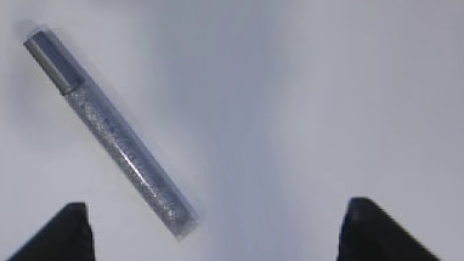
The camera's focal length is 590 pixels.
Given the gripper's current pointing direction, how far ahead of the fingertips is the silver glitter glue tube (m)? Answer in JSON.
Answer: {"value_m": 0.172}
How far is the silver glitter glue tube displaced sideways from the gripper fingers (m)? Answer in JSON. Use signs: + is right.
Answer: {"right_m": -0.060}
